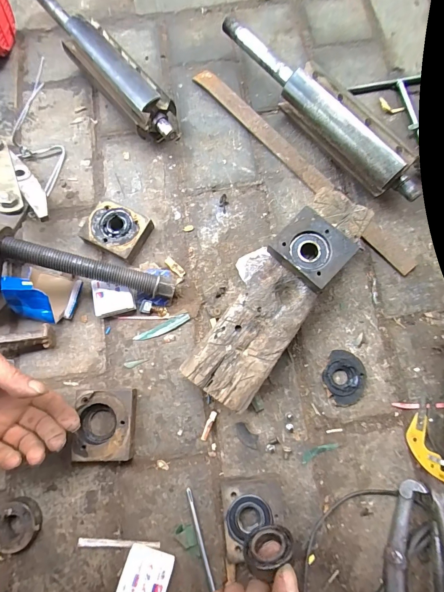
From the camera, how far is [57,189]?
50.1 centimetres

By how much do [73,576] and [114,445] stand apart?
150 millimetres

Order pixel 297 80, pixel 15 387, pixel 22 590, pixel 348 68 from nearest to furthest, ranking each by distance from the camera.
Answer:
pixel 15 387, pixel 22 590, pixel 297 80, pixel 348 68

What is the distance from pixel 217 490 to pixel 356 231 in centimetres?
36.0

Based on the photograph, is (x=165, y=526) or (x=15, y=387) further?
(x=165, y=526)

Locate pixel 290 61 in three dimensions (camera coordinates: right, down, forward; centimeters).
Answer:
(12.0, -41.0, 56.9)

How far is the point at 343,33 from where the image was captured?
1.892ft

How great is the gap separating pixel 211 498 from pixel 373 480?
0.199 metres

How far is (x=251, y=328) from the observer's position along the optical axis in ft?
1.236

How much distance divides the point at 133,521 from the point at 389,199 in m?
0.560

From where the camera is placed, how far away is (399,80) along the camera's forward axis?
1.795ft

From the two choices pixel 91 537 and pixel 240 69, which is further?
pixel 240 69

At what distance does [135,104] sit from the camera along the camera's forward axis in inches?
18.54

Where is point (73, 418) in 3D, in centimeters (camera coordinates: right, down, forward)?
(-16.4, 13.6, 35.9)

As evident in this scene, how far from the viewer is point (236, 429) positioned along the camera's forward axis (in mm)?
408

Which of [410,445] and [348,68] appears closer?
[410,445]

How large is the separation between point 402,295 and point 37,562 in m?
0.566

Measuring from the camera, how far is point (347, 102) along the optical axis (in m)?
0.458

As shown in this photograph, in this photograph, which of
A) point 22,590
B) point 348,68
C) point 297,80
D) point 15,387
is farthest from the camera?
point 348,68

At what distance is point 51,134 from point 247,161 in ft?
1.058

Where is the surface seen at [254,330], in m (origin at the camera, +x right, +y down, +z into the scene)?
(0.038, 0.040, 0.376)

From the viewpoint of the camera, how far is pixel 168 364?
42.9cm

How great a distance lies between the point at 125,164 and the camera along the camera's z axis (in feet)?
1.683
